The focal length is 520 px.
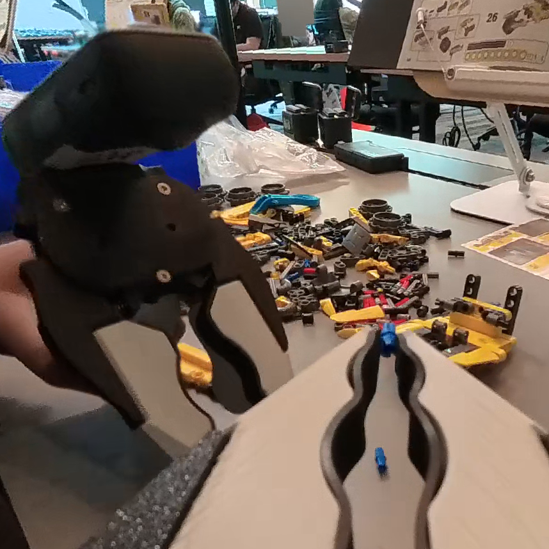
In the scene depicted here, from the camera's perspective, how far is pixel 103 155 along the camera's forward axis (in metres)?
0.23

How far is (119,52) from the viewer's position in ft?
0.58

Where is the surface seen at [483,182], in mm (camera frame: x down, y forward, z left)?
(-125, 706, -292)

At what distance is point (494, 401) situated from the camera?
0.307ft

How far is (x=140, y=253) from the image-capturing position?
0.795ft

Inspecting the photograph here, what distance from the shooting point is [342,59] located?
9.083 ft

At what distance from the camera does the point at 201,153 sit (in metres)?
0.81

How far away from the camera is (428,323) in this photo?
1.085 ft

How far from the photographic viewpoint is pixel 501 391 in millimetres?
280

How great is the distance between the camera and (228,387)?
0.27 m
